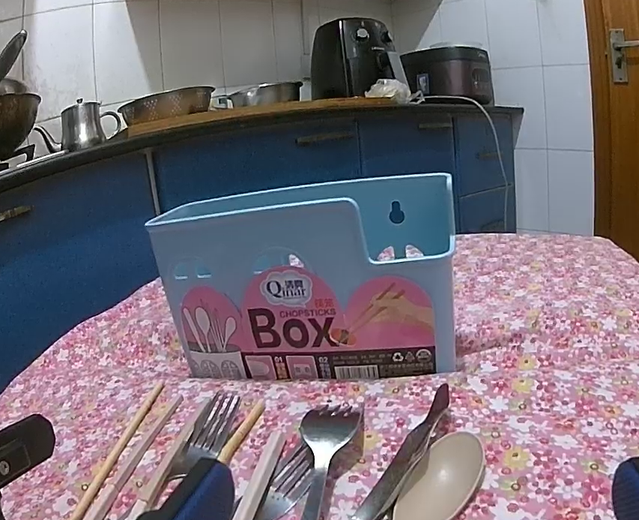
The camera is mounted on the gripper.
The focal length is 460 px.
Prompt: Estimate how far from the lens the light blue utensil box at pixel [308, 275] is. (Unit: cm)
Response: Depth: 26.0 centimeters.

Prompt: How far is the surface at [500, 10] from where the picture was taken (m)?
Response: Roughly 1.395 meters.

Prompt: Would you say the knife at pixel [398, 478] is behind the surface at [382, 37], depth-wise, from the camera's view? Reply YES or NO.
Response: NO

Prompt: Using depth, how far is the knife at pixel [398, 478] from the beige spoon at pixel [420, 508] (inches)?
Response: Around 0.7 inches.

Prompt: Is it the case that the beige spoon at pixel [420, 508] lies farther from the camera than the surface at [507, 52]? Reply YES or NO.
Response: NO

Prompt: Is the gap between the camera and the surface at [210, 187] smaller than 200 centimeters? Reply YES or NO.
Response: YES

